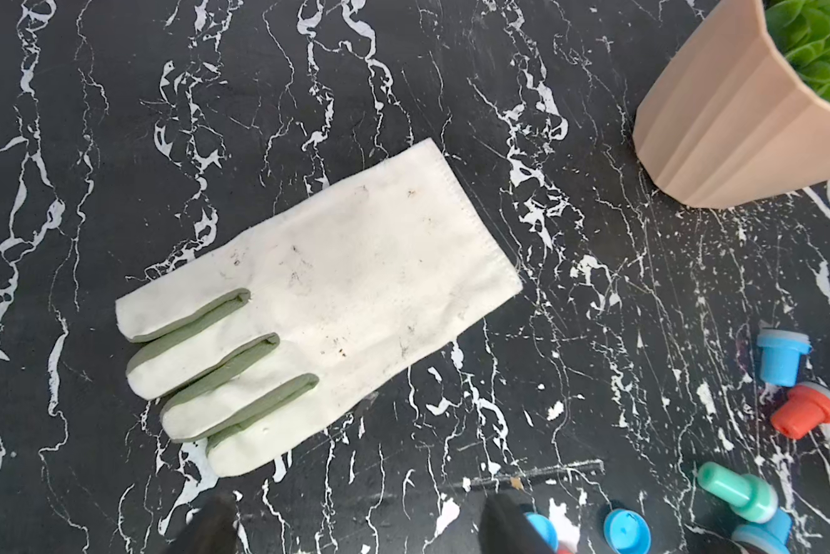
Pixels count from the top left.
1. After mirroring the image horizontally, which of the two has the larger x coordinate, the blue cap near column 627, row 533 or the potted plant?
the blue cap
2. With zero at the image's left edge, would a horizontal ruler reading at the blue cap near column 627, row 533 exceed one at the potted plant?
no
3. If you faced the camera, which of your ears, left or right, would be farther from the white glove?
left
